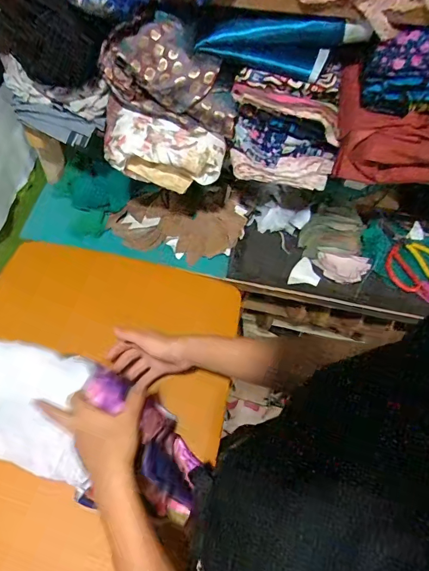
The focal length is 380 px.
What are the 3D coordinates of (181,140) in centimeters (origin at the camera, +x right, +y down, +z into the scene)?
(-6.1, -24.2, 64.2)

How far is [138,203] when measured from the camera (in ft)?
3.113

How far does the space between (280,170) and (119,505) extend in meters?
0.583

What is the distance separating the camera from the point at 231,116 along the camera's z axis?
24.90 inches

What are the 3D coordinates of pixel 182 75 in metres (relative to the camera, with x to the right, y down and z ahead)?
(-0.054, -0.315, 0.579)

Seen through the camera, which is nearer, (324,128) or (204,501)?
(204,501)

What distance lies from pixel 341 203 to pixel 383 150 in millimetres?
408

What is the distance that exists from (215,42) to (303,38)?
0.125 meters

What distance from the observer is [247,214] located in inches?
37.21

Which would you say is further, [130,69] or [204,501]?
[130,69]

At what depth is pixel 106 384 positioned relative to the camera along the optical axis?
0.446m

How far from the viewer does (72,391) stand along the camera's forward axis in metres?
0.437

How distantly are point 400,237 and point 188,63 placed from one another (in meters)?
0.612

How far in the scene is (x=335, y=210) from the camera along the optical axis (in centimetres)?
94.2

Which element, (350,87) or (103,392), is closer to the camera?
(103,392)

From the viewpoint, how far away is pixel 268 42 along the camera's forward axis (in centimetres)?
60.3

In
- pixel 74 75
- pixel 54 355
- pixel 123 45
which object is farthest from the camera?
pixel 74 75

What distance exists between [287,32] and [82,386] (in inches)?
22.52

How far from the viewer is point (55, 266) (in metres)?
0.749

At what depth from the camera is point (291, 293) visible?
35.21 inches

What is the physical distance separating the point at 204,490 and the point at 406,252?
0.703 meters

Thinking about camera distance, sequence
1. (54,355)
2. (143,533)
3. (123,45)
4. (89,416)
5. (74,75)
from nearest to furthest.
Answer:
(143,533)
(89,416)
(54,355)
(123,45)
(74,75)

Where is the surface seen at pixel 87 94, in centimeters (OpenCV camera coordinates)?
(-23.4, -34.4, 66.3)
